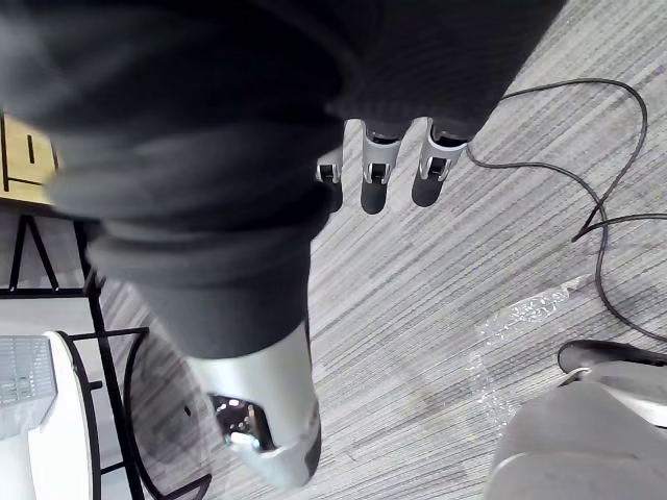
Does the spot at pixel <139, 269> appear deeper in the image than the spot at pixel <581, 190>? Write 1 for yes and 0 for no.

0

Any idea how far the spot at pixel <498, 157> is from the spot at pixel <139, 269> (cm)? A rough figure will do.

Close to 69 centimeters.

Figure out whether the spot at pixel <211, 467> or the spot at pixel <532, 175> is nearer the camera.

Closer: the spot at pixel <532, 175>

What depth does the camera see the spot at pixel <456, 88> at (cm)? A rough figure will do.

Somewhere near 7 centimeters.

Which object, the spot at pixel <498, 157> or the spot at pixel <314, 454>, has more distance to the camera?

The spot at pixel <498, 157> is further.

So how far is the spot at pixel <456, 88> from the spot at pixel <532, 175> (cm)? A rough figure will do.

roughly 63 centimeters

